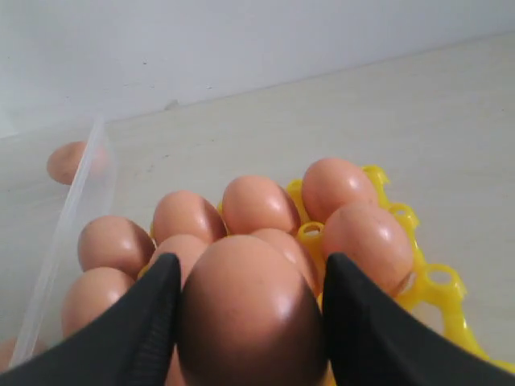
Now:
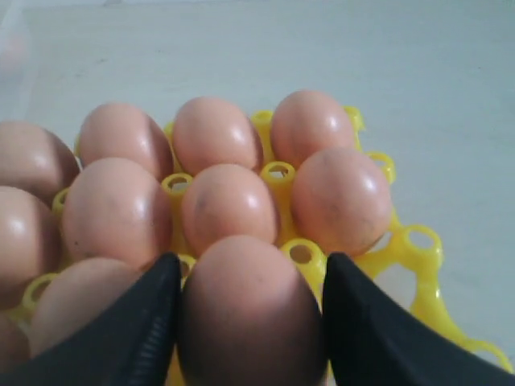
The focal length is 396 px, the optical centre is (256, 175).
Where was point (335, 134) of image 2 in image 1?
[355, 192]
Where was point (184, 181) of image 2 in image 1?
hidden
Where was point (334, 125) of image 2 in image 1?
[353, 184]
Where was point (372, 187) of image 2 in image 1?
[387, 232]
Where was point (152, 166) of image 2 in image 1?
[209, 238]
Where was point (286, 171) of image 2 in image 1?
[318, 230]
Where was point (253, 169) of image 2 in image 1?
[290, 231]
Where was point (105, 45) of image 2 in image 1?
[170, 143]
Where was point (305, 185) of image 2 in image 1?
[330, 238]
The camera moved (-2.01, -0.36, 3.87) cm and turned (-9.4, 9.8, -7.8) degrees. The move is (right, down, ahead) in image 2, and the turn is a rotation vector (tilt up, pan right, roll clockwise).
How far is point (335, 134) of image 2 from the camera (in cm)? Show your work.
Match in image 1: (355, 192)
Lens distortion: small
Without the rotation = (355, 192) rotated by (9.4, -9.8, 7.8) degrees = (287, 136)
Disparity in x = 287 - 335 = -48 px
Pixels from centre = 287 - 256 = 31 px
Depth = (focal length * move right - pixels from centre * move ahead) / disparity = (396 * (-2.01) - 31 * 3.87) / (-48) = (-795.96 - 119.97) / (-48) = -915.93 / (-48) = 19.1 cm
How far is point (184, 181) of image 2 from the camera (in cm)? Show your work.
Match in image 1: hidden, so can't triangulate
Estimated depth: about 17.9 cm
